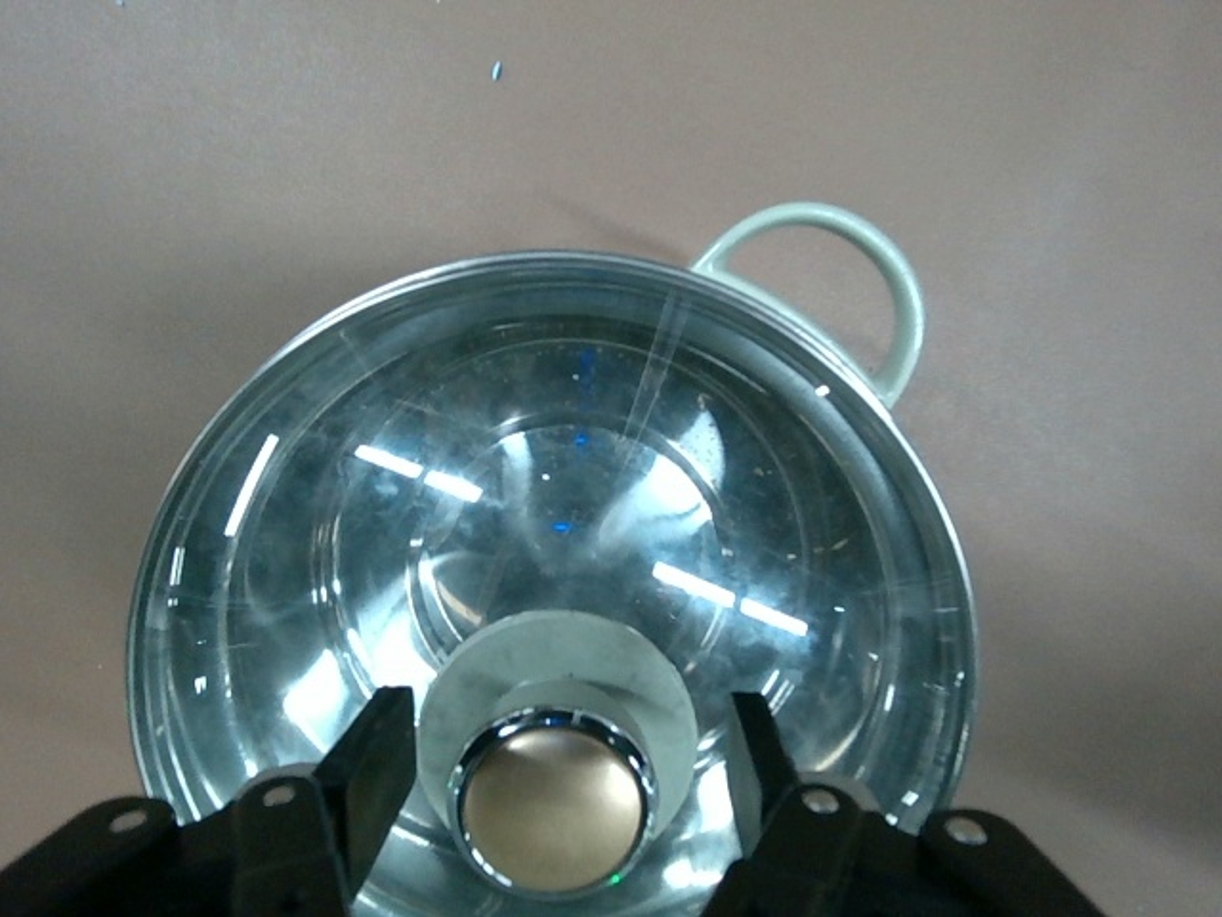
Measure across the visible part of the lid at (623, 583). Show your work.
Real span ≈ 23.0 cm
Opposite edges: (138, 583), (967, 583)
Span in the image = 967 − 138 = 829 px
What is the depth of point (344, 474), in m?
0.267
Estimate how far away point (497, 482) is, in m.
0.311
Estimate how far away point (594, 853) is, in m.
0.160
